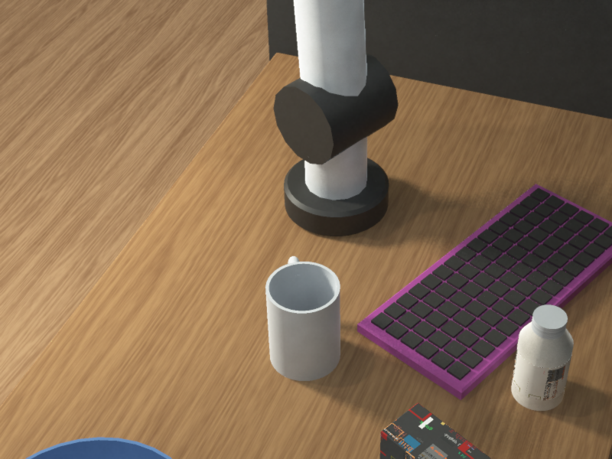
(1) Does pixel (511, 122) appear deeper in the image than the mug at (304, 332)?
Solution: yes
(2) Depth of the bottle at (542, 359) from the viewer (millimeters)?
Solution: approx. 981 mm
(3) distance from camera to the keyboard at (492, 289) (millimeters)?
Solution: approx. 1123 mm
